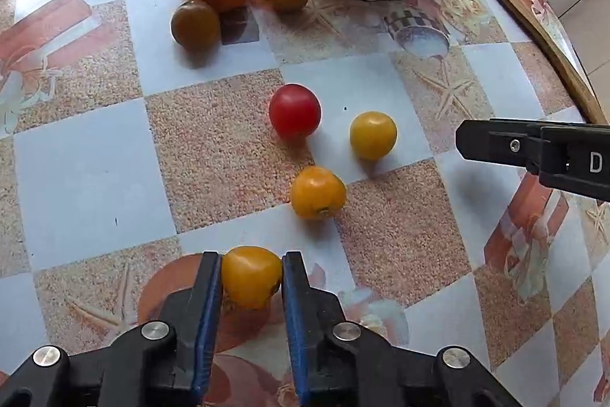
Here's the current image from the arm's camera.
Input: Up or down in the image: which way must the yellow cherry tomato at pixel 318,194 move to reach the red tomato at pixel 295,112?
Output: Up.
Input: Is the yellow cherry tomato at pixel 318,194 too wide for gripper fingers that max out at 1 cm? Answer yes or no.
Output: Yes.
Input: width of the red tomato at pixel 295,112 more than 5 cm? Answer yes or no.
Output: No.
